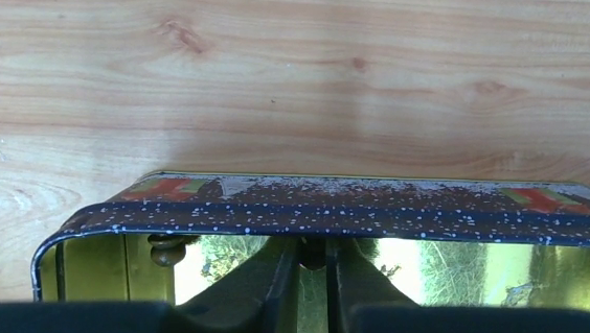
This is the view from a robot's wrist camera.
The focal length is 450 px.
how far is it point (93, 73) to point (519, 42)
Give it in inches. 5.5 in
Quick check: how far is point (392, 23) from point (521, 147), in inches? 2.4 in
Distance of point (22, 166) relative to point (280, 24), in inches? 3.9 in
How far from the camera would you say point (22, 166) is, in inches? 6.3 in
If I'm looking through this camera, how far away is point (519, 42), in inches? 5.6 in
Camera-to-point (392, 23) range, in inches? 5.7 in
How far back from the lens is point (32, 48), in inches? 6.0 in
